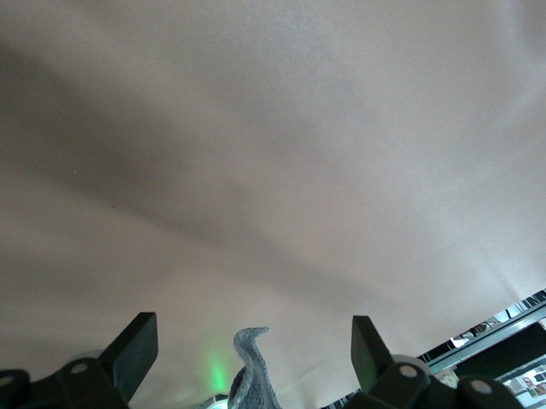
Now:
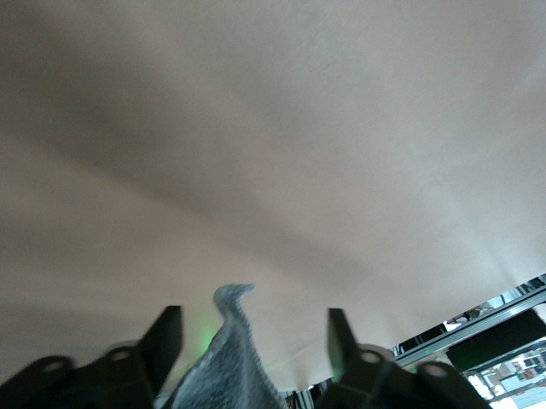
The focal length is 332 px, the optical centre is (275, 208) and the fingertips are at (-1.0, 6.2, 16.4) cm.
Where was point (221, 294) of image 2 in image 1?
[240, 337]
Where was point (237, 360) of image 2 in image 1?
[260, 402]
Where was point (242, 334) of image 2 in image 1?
[261, 374]
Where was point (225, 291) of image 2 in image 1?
[243, 335]
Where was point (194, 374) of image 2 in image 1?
out of view
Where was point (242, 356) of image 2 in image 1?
[263, 396]
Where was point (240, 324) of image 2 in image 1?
[257, 364]
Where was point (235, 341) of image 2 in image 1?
[257, 384]
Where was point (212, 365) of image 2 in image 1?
[241, 408]
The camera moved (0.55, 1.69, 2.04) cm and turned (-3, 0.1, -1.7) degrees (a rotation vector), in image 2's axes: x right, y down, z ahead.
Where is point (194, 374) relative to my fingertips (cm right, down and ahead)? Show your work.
Match in image 1: out of view, so can't triangulate
Depth by eye ≈ 16.3 cm
Right of the camera ≈ -4.0 cm
Down from the camera ≈ 8.3 cm
Offset = (right, down, depth) - fingertips = (-4.0, 8.3, 16.3) - (-1.0, 6.2, 16.4) = (-3.0, 2.1, -0.1) cm
Would closing now pinch that exact spot? no
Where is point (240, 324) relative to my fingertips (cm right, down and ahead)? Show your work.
Match in image 1: (257, 364)
Lens distortion: small, but the shift is too small to rely on once the turn is undone
Depth by eye ≈ 19.4 cm
Right of the camera = (x - centre x) × depth / focal length = (240 - 275) × 19.4 / 332 = -2.0 cm
Down from the camera = (y - centre y) × depth / focal length = (324 - 208) × 19.4 / 332 = 6.8 cm
Offset = (right, down, depth) - fingertips = (-2.0, 6.8, 19.4) - (-1.0, 6.2, 16.4) = (-1.0, 0.6, 3.0) cm
Would closing now pinch that exact spot? no
